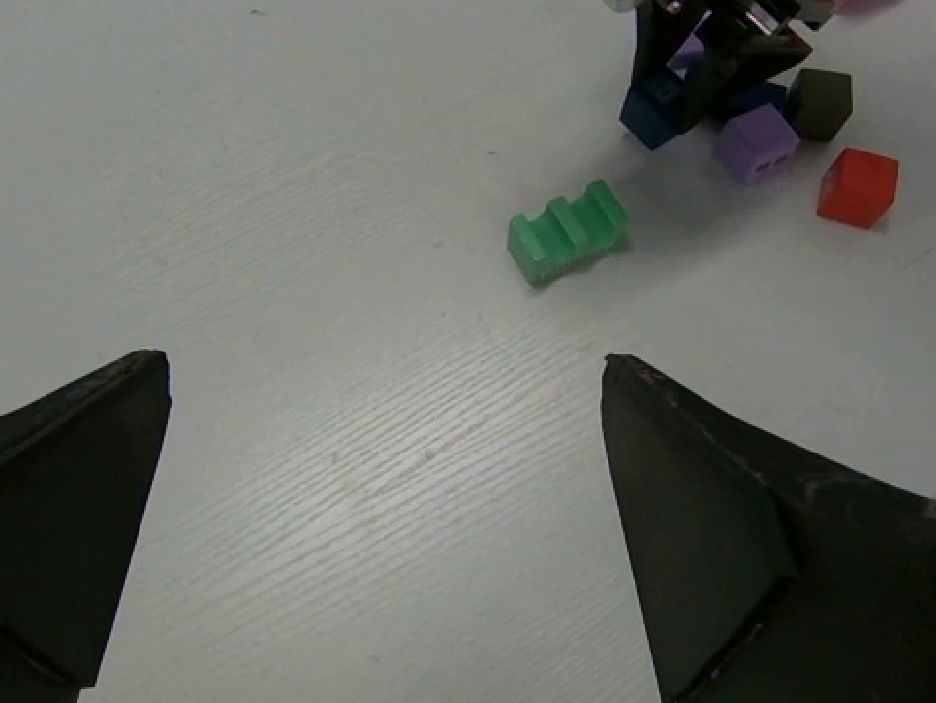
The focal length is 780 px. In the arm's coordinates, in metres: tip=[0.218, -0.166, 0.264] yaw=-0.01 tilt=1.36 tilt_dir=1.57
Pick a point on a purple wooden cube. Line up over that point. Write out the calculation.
Purple wooden cube: at (756, 149)
Where the gripper would land: (411, 558)
Offset right in the picture ≈ 0.193 m
Offset up in the picture ≈ 0.213 m
Picture right, in the arm's axes = (cos(yaw), sin(yaw)) = (cos(-0.01), sin(-0.01)) = (1.000, -0.010)
Picture up, in the arm's axes = (-sin(yaw), cos(yaw)) = (0.010, 1.000)
Move = offset right × picture right + offset up × picture up = 0.193 × (1.000, -0.010) + 0.213 × (0.010, 1.000) = (0.195, 0.211) m
Goal = tip + move = (0.218, -0.166) + (0.195, 0.211) = (0.413, 0.045) m
Distance to move = √(0.195² + 0.211²) = 0.287 m
Lined up before moving (within 0.02 m)? 0.287 ≥ 0.02, so no
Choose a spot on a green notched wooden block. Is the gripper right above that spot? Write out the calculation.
Green notched wooden block: at (566, 232)
Where the gripper would land: (411, 558)
Offset right in the picture ≈ 0.083 m
Offset up in the picture ≈ 0.163 m
Picture right, in the arm's axes = (cos(yaw), sin(yaw)) = (cos(-0.01), sin(-0.01)) = (1.000, -0.010)
Picture up, in the arm's axes = (-sin(yaw), cos(yaw)) = (0.010, 1.000)
Move = offset right × picture right + offset up × picture up = 0.083 × (1.000, -0.010) + 0.163 × (0.010, 1.000) = (0.085, 0.162) m
Goal = tip + move = (0.218, -0.166) + (0.085, 0.162) = (0.303, -0.004) m
Distance to move = √(0.085² + 0.162²) = 0.183 m
Lined up (within 0.02 m)? 0.183 ≥ 0.02, so no
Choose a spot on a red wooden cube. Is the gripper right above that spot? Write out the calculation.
Red wooden cube: at (859, 187)
Where the gripper would land: (411, 558)
Offset right in the picture ≈ 0.243 m
Offset up in the picture ≈ 0.187 m
Picture right, in the arm's axes = (cos(yaw), sin(yaw)) = (cos(-0.01), sin(-0.01)) = (1.000, -0.010)
Picture up, in the arm's axes = (-sin(yaw), cos(yaw)) = (0.010, 1.000)
Move = offset right × picture right + offset up × picture up = 0.243 × (1.000, -0.010) + 0.187 × (0.010, 1.000) = (0.245, 0.185) m
Goal = tip + move = (0.218, -0.166) + (0.245, 0.185) = (0.463, 0.019) m
Distance to move = √(0.245² + 0.185²) = 0.307 m
Lined up (within 0.02 m)? 0.307 ≥ 0.02, so no
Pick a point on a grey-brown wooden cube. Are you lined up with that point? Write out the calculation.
Grey-brown wooden cube: at (820, 101)
Where the gripper would land: (411, 558)
Offset right in the picture ≈ 0.235 m
Offset up in the picture ≈ 0.245 m
Picture right, in the arm's axes = (cos(yaw), sin(yaw)) = (cos(-0.01), sin(-0.01)) = (1.000, -0.010)
Picture up, in the arm's axes = (-sin(yaw), cos(yaw)) = (0.010, 1.000)
Move = offset right × picture right + offset up × picture up = 0.235 × (1.000, -0.010) + 0.245 × (0.010, 1.000) = (0.237, 0.243) m
Goal = tip + move = (0.218, -0.166) + (0.237, 0.243) = (0.455, 0.077) m
Distance to move = √(0.237² + 0.243²) = 0.339 m
Lined up (within 0.02 m)? 0.339 ≥ 0.02, so no
